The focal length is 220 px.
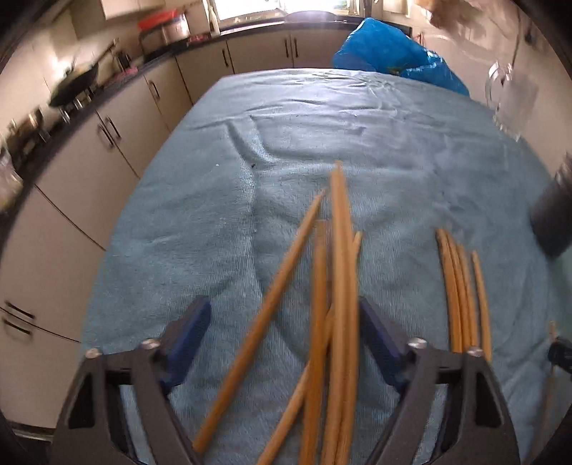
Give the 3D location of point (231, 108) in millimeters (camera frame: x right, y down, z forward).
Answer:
(-73, -183, 261)

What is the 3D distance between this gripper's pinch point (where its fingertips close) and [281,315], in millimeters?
13

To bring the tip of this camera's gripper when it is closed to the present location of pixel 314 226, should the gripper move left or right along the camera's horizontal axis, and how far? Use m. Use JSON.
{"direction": "right", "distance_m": 0.021}

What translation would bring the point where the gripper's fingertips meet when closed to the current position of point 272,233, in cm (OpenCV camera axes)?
(-0.8, -3.9, 1.9)

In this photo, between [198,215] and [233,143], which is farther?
[233,143]

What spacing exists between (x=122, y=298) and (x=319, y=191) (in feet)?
0.577

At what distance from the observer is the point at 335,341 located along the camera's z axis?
0.324 ft

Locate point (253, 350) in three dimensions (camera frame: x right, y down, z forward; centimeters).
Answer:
(-1.7, 6.1, 11.0)

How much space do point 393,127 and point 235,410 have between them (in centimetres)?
29.7

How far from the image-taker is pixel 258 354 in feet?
0.361

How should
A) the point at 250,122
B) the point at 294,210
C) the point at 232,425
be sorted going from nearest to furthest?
1. the point at 232,425
2. the point at 294,210
3. the point at 250,122

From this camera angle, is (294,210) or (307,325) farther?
(294,210)

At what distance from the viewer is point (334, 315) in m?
0.107

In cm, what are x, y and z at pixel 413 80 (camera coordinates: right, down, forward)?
(26.9, -33.0, 30.5)

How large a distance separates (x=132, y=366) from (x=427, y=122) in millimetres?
356

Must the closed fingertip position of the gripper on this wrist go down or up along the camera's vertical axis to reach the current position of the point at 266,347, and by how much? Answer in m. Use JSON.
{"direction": "down", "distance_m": 0.025}

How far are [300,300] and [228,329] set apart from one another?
0.150ft

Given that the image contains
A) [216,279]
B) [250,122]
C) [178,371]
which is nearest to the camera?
[178,371]

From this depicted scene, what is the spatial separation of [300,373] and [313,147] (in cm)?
18.5

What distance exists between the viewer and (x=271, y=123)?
22.5cm

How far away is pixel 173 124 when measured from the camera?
108.0 cm

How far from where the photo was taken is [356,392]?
3.67 inches

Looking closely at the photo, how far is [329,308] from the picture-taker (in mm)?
117

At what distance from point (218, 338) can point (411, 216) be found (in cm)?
15.7

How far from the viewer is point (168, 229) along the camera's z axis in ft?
0.527

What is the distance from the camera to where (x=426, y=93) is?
27.1 centimetres

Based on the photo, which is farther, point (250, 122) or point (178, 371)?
point (250, 122)
